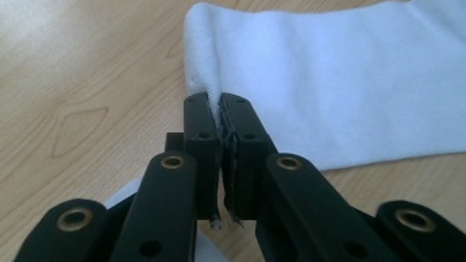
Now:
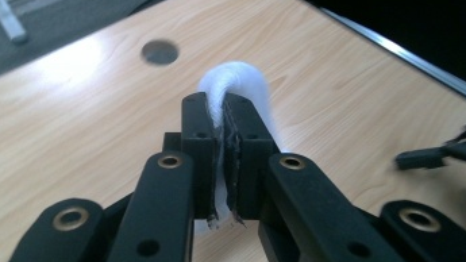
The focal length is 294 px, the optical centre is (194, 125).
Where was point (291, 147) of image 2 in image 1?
[346, 63]
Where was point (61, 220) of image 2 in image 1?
on the gripper
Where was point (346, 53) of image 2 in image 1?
out of view
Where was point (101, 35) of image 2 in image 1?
out of view
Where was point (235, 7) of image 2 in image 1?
out of view
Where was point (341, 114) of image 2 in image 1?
out of view
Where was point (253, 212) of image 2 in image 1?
on the gripper
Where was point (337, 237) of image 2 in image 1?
on the gripper
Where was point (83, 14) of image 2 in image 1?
out of view
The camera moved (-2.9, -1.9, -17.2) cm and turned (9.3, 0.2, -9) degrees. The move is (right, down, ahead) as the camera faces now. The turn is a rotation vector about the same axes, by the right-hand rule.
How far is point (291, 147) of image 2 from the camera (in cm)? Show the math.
In image 1: (346, 63)
Lens distortion: small
Without the rotation = (346, 63) rotated by (-9.3, -0.2, 9) degrees = (347, 135)
Disparity in x = 347 − 291 = 56 px
Pixels from centre = 347 − 194 = 153 px
Depth = (focal length × move right − pixels from centre × move ahead) / disparity = (294 × (-2.9) − 153 × (-17.2)) / 56 = (-852.6 − (-2631.6)) / 56 = 1779 / 56 = 31.8 cm
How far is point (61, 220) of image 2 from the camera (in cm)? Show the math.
In image 1: it moves with the camera, so can't triangulate
Depth ≈ 6.2 cm
